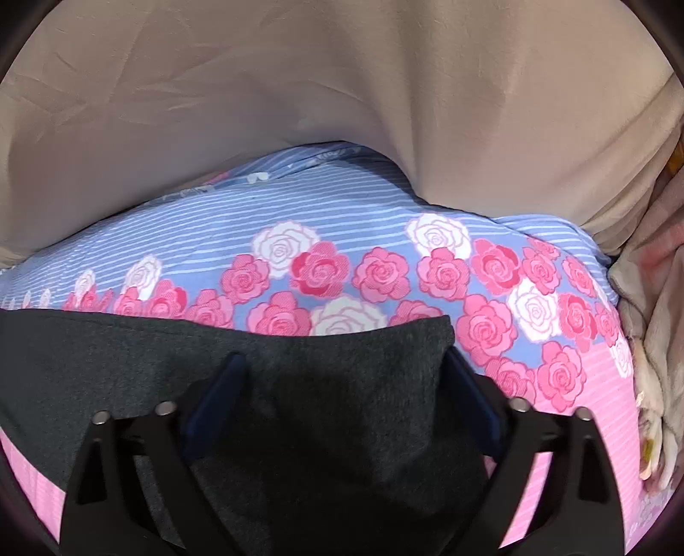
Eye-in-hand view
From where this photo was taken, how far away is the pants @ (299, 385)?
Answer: The camera is 10.3 cm from the pants @ (299, 385).
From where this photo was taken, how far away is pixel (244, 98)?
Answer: The camera is 11.9 cm from pixel (244, 98).
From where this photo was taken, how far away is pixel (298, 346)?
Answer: The camera is 11.3 cm from pixel (298, 346).
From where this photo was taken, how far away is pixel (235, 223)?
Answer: The camera is 15.7 cm from pixel (235, 223).
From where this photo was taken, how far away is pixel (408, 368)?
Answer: The camera is 10.3 cm from pixel (408, 368).
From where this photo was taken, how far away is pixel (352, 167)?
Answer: The camera is 18.2 cm from pixel (352, 167).
